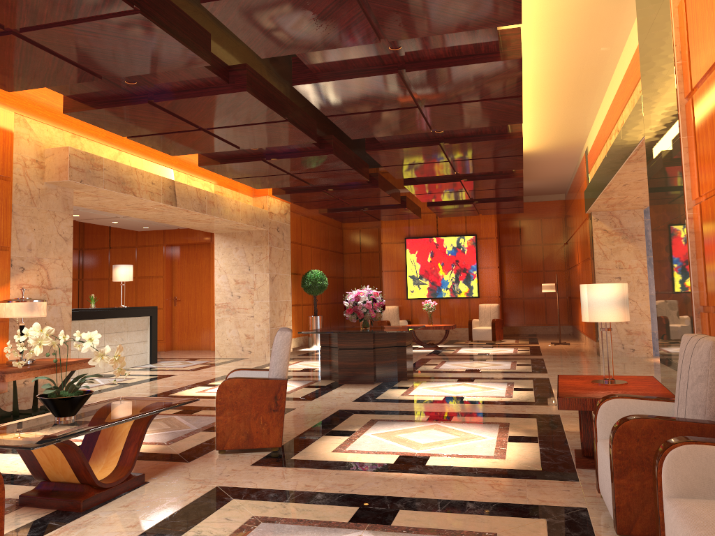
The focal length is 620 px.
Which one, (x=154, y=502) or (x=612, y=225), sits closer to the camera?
(x=154, y=502)

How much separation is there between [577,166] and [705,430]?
12047mm

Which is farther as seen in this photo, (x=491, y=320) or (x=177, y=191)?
(x=491, y=320)

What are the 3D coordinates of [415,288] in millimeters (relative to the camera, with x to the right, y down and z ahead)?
(1624, 1263, 17237)

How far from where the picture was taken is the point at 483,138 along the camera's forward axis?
838 cm

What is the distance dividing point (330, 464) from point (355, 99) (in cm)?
368

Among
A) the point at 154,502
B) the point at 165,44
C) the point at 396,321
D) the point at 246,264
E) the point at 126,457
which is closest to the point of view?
the point at 154,502

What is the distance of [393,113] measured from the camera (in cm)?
700

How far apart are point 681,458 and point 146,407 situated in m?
3.29

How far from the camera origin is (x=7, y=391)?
22.8 feet

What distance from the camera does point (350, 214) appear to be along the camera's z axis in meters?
15.4

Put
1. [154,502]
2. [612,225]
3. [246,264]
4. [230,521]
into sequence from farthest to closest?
1. [246,264]
2. [612,225]
3. [154,502]
4. [230,521]

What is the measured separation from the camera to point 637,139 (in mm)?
6492

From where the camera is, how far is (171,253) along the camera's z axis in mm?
15889

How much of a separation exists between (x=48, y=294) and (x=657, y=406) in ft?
22.6

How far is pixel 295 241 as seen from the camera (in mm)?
15998

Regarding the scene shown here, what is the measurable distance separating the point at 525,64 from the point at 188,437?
19.8ft

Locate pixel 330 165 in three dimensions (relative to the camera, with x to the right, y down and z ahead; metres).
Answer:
(-0.42, -1.22, 9.62)

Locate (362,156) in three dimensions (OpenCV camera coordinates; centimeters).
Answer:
(11, -182, 1298)

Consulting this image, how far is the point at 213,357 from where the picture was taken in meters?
13.4

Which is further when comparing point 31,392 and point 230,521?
point 31,392

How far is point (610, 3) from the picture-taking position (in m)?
6.39

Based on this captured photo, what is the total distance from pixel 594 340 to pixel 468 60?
8.32 meters
